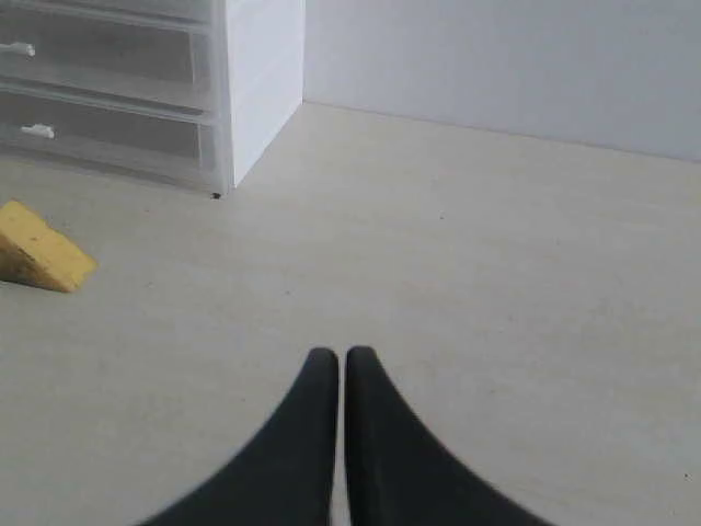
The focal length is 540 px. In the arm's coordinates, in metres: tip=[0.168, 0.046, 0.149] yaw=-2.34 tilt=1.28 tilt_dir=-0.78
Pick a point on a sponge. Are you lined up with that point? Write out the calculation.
Sponge: at (38, 250)
Where the gripper would land if lowered straight down: below the picture
Offset right in the picture ≈ -0.200 m
Offset up in the picture ≈ 0.215 m
Picture right, in the arm's axes = (cos(yaw), sin(yaw)) = (cos(-2.34), sin(-2.34)) = (-0.696, -0.718)
Picture up, in the arm's axes = (-sin(yaw), cos(yaw)) = (0.718, -0.696)
Move = offset right × picture right + offset up × picture up = -0.200 × (-0.696, -0.718) + 0.215 × (0.718, -0.696) = (0.294, -0.006) m
Goal = tip + move = (0.168, 0.046) + (0.294, -0.006) = (0.462, 0.040) m
Length of the move = √(0.294² + (-0.006)²) = 0.294 m
Lined up (within 0.02 m)? 0.294 ≥ 0.02, so no
